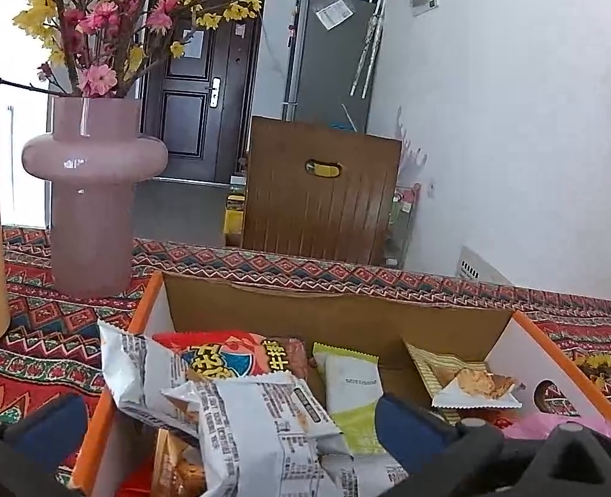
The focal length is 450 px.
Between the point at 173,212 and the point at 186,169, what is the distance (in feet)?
4.091

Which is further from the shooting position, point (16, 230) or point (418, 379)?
point (16, 230)

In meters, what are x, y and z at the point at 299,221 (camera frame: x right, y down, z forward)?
(-0.014, -0.071, 1.175)

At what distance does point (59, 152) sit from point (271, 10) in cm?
447.5

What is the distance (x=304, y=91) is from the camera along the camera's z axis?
2.916 m

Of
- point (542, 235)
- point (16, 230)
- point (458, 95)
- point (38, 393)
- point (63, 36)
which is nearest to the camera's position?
point (38, 393)

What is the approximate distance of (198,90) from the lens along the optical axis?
4431mm

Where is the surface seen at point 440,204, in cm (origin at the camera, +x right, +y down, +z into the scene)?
(56.9, -18.6, 183.3)

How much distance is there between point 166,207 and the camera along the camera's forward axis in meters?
3.557

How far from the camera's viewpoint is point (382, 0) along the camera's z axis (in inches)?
108.62

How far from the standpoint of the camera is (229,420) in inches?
6.03

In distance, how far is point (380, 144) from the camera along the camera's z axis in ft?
3.762

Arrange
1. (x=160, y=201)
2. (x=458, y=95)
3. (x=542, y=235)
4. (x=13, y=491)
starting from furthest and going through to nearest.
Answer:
(x=160, y=201)
(x=458, y=95)
(x=542, y=235)
(x=13, y=491)

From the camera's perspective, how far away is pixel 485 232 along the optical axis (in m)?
1.474

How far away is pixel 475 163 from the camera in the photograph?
1.585 meters

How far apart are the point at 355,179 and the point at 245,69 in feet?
12.328

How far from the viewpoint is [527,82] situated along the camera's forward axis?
125.6 centimetres

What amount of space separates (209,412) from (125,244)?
319 mm

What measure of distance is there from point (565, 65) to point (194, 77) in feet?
13.188

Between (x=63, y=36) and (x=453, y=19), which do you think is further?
(x=453, y=19)

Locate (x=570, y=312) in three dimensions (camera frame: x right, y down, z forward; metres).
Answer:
(0.431, 0.091, 0.635)

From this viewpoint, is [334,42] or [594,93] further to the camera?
[334,42]

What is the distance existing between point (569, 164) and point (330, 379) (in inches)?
42.19
